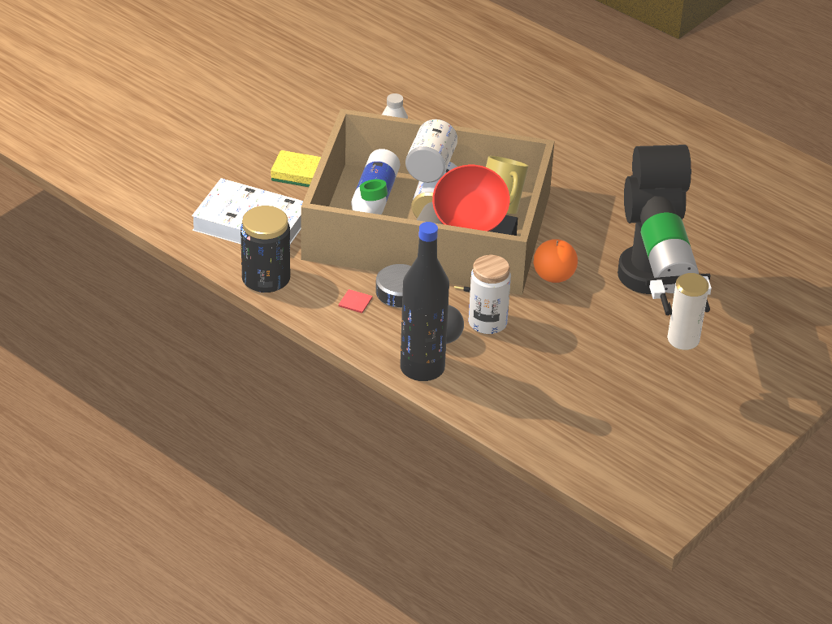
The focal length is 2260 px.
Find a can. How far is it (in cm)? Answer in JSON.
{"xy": [687, 311], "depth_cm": 363.6}
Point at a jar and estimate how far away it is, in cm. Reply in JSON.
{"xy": [265, 249], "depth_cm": 387.5}
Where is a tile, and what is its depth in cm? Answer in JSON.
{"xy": [355, 301], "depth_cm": 393.1}
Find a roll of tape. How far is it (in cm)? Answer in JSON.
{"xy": [373, 189], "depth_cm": 401.0}
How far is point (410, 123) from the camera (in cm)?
413.3
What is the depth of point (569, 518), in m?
4.497
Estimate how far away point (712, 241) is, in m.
4.091
